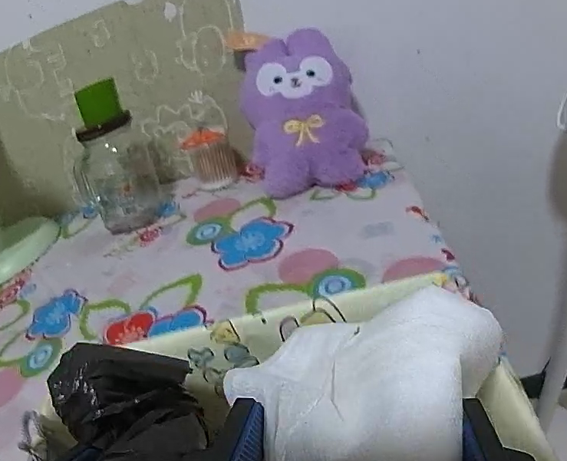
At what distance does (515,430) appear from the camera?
0.427 ft

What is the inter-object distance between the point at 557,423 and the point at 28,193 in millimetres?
1137

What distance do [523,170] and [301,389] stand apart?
702 mm

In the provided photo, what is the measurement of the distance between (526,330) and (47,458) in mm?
910

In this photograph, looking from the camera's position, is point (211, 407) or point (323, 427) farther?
point (211, 407)

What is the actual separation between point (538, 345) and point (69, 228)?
2.999 ft

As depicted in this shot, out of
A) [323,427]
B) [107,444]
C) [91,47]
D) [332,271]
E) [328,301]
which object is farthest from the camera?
[91,47]

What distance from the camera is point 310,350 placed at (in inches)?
5.24

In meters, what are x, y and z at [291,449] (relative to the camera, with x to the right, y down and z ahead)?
(0.001, 0.051, 0.102)

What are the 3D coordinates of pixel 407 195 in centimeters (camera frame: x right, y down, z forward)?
(13.0, -3.8, 48.8)

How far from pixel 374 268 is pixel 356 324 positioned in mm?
254

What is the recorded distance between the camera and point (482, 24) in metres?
0.586

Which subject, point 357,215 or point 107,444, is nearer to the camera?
point 107,444

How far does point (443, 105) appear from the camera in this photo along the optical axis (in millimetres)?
645

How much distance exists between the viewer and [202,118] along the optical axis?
65.6cm

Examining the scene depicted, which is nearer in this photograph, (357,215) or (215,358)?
(215,358)

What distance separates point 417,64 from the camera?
0.619 m

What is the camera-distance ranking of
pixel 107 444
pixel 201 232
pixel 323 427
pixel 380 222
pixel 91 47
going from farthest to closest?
1. pixel 91 47
2. pixel 201 232
3. pixel 380 222
4. pixel 107 444
5. pixel 323 427

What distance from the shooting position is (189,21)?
1.943ft

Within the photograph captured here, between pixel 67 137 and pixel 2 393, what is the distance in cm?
42.0

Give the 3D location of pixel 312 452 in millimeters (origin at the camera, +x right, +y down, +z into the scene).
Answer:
(6, 50, 99)

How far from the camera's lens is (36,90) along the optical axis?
2.042 feet

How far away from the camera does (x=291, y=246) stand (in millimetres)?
447
